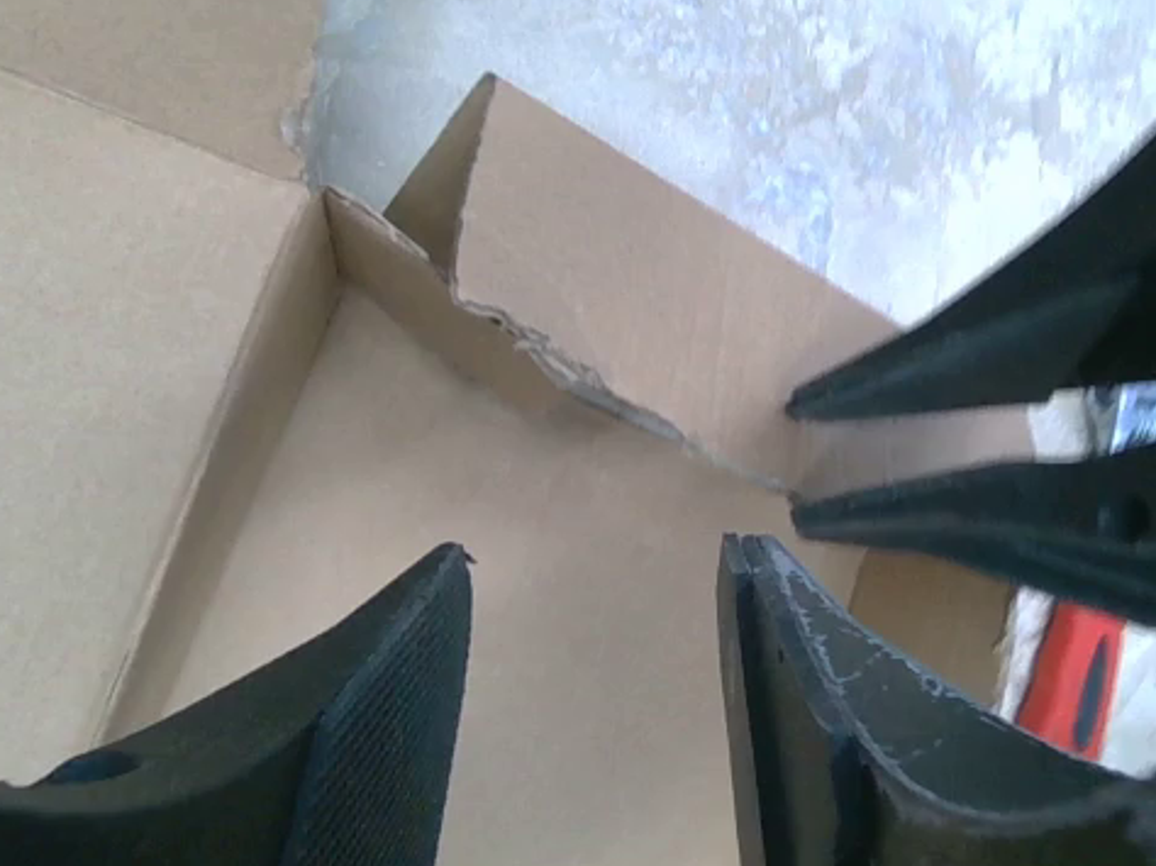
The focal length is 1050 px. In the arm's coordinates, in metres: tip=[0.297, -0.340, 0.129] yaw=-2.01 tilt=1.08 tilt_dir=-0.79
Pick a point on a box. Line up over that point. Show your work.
Box: pixel (69, 396)
Where the gripper would land: (359, 538)
Error right in the picture ≈ -0.064 m
Error up in the picture ≈ 0.024 m
Picture right, in the arm's axes = (cos(yaw), sin(yaw)) = (cos(-2.01), sin(-2.01)) = (-0.425, -0.905)
Picture up, in the arm's axes = (-sin(yaw), cos(yaw)) = (0.905, -0.425)
Move = error right × picture right + error up × picture up = -0.064 × (-0.425, -0.905) + 0.024 × (0.905, -0.425) = (0.049, 0.048) m
Target = tip + move = (0.297, -0.340) + (0.049, 0.048) = (0.346, -0.292) m
Length of the move = √(0.049² + 0.048²) = 0.069 m
Lined up already (within 0.02 m)? 0.069 ≥ 0.02, so no
